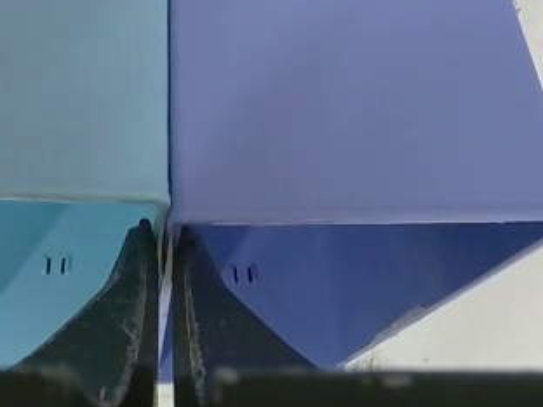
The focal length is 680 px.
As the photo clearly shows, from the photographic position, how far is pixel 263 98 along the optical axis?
0.12m

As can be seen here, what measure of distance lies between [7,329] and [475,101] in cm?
19.4

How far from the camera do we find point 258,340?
8.9 centimetres

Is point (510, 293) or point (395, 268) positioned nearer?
point (395, 268)

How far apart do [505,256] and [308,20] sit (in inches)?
2.53

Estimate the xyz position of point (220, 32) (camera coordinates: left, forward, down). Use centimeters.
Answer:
(1.0, 12.8, -3.3)

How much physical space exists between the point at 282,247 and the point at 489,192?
4.20 inches

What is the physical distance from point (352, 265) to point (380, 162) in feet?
0.32

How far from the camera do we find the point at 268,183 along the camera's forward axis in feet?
0.39

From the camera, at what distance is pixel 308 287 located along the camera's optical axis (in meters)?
0.23

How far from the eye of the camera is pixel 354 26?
134 millimetres

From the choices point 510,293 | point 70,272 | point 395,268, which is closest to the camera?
point 395,268

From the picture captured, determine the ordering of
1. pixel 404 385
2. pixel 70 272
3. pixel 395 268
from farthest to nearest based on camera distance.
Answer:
pixel 70 272 > pixel 395 268 > pixel 404 385

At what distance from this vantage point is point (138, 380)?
0.07 metres

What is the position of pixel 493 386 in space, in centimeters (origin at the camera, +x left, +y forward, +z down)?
(-1.1, 3.6, 0.9)

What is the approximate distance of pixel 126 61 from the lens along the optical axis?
0.12 m

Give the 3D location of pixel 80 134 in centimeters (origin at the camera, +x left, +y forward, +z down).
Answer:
(3.3, 11.3, -1.2)

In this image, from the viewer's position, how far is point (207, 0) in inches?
5.15

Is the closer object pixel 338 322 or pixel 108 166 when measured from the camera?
pixel 108 166

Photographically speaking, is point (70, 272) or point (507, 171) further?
point (70, 272)

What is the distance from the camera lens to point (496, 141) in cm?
12.7

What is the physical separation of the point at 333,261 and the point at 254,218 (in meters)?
0.11

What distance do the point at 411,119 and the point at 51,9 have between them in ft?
0.23
